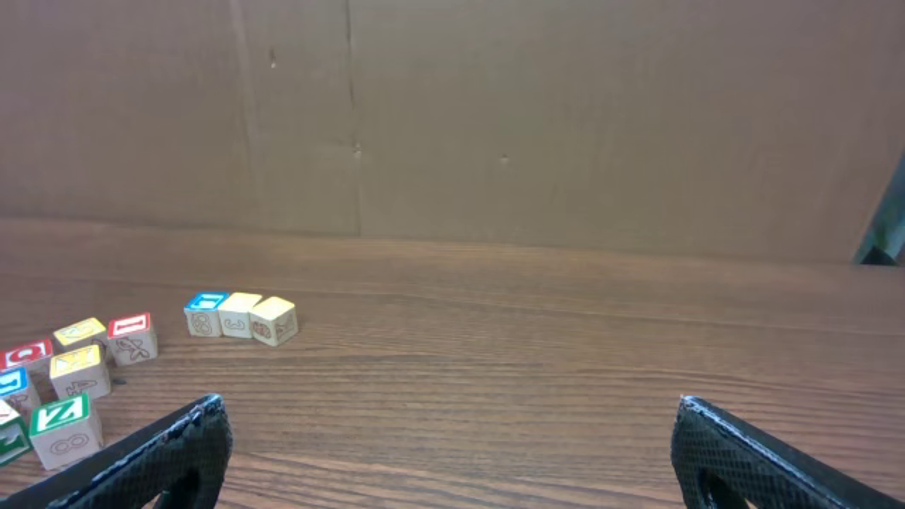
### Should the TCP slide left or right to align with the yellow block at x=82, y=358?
Left.

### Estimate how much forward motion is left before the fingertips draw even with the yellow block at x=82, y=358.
0.210 metres.

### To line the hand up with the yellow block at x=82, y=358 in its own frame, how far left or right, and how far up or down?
0.283 metres to the left, then 0.148 metres down.

